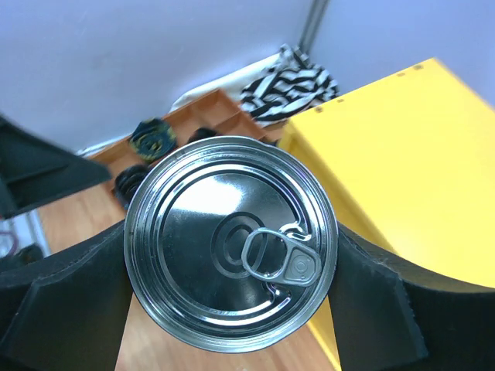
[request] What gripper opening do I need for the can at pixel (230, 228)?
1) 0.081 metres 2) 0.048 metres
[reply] 1
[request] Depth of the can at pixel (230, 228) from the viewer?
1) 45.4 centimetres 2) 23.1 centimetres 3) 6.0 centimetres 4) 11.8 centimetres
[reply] 4
